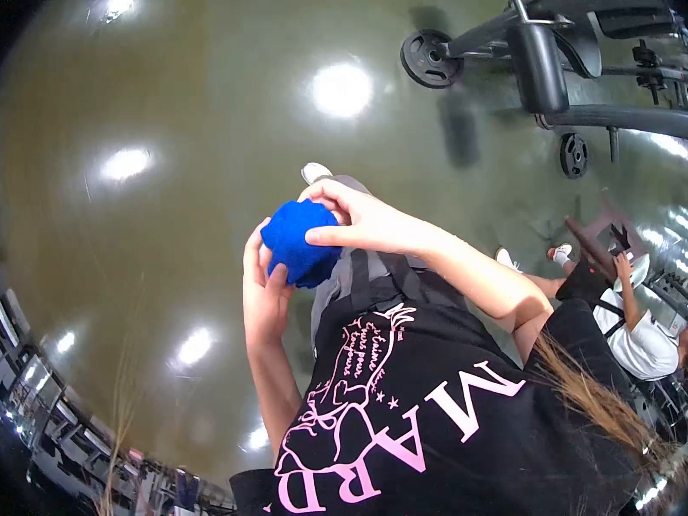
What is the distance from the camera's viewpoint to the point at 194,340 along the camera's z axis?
1.529m

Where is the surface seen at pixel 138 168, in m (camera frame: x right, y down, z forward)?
(-1.105, -0.470, 1.037)

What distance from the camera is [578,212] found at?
1341mm

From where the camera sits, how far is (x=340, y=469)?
0.159 metres

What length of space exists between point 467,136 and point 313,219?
1.203 metres

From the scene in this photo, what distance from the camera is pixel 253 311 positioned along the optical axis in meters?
0.288

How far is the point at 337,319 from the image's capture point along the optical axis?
1.266ft

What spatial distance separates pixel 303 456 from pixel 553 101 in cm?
77.2

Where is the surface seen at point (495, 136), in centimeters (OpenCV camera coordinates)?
(78.0, -63.1, 110.2)

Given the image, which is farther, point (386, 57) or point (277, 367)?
point (386, 57)

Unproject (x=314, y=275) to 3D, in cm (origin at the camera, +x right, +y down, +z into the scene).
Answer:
(-3.1, 1.8, 27.6)

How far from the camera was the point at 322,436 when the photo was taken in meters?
0.190

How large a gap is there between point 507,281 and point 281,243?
0.253 metres

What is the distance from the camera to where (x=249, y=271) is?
0.289m

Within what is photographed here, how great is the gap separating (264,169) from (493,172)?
117.4cm

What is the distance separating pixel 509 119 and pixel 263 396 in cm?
151.6

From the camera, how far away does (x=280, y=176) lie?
113.0cm

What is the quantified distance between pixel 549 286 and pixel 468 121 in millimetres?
914

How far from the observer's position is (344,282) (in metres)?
0.478
